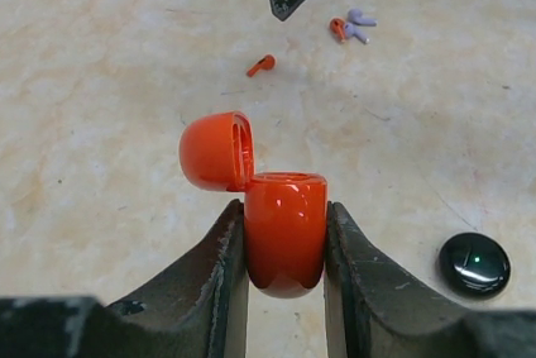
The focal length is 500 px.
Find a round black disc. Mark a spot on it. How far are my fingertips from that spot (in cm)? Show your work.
Where the fingertips would meet: at (289, 215), depth ≈ 14.9 cm
Round black disc: at (474, 265), depth ≈ 34.0 cm
Forward = object depth - fingertip depth = 34.0 - 14.9 = 19.1 cm
Right of the fingertips ≈ 13.0 cm
Down from the fingertips ≈ 6.0 cm
Straight-line distance = √(forward² + right² + down²) = √(19.1² + 13.0² + 6.0²) = 23.9 cm
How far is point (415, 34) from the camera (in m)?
0.516
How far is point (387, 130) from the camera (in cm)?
44.3
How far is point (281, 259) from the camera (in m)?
0.114
